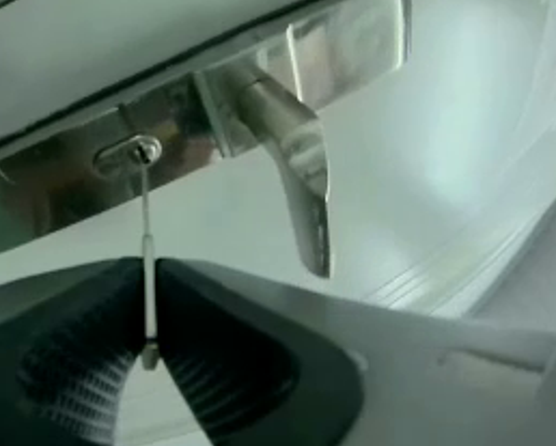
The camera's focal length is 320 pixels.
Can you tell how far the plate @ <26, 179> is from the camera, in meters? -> ~0.133 meters
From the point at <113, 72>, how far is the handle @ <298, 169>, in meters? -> ~0.095 meters
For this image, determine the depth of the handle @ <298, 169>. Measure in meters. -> ~0.144 meters
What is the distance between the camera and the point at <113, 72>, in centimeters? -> ~12.3 centimeters
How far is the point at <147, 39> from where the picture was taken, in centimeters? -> ~12.1 centimeters
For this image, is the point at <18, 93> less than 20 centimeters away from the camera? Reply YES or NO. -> YES
